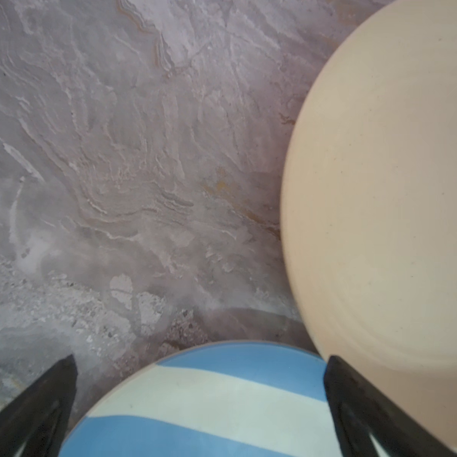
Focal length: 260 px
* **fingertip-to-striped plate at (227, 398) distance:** 1.9 inches
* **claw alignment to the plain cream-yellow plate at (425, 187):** Right: 4.9 inches, up: 1.6 inches
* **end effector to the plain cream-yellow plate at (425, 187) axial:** 2.8 inches
